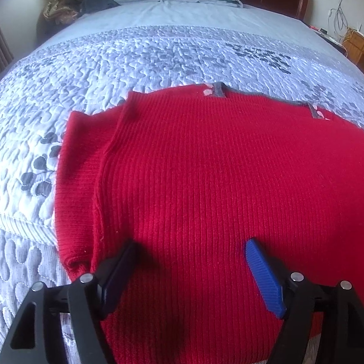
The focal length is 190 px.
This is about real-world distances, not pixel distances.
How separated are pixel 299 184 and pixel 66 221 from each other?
0.19 m

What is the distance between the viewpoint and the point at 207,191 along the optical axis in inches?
4.99

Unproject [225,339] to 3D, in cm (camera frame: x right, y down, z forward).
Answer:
(2.5, 9.3, 7.8)

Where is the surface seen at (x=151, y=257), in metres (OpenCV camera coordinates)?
(-0.019, 0.046, 0.106)

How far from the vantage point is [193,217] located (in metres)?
0.12

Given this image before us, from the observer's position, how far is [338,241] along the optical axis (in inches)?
4.21

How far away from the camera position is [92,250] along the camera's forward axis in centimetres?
10.4

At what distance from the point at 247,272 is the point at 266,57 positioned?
0.48m

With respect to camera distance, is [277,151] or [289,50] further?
[289,50]

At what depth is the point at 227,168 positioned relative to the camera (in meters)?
0.14

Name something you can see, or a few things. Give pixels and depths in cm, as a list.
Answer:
- red knitted garment (221, 191): 12.7 cm
- pale blue quilted bedspread (160, 56): 30.6 cm

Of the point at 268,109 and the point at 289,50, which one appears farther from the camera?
the point at 289,50

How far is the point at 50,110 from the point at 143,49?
24.2 cm

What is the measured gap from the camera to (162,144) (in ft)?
0.49

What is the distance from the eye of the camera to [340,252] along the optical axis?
0.10m

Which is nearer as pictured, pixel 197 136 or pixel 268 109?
pixel 197 136

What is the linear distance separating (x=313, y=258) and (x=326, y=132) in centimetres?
18.5

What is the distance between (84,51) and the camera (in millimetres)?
331
